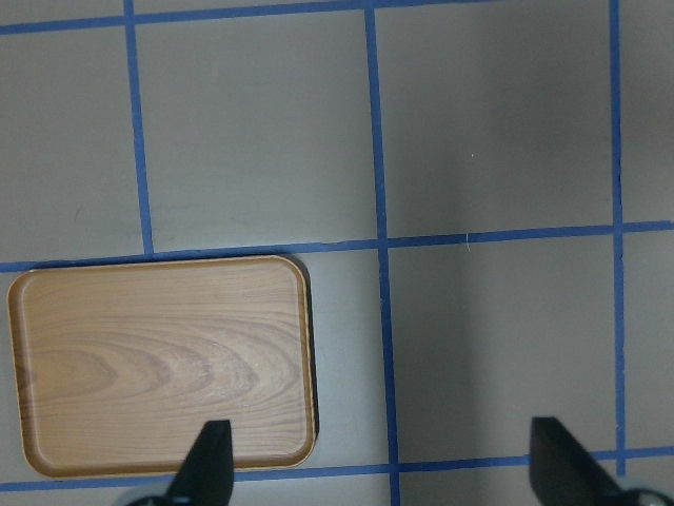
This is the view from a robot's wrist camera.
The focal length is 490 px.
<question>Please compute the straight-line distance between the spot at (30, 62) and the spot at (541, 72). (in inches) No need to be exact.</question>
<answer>20 inches.</answer>
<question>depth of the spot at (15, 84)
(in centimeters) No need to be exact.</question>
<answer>50 centimeters.</answer>
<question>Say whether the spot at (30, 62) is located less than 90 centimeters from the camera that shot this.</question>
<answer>Yep.</answer>
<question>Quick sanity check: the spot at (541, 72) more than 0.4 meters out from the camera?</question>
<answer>Yep.</answer>
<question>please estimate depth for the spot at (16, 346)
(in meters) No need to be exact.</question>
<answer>0.51 meters.</answer>
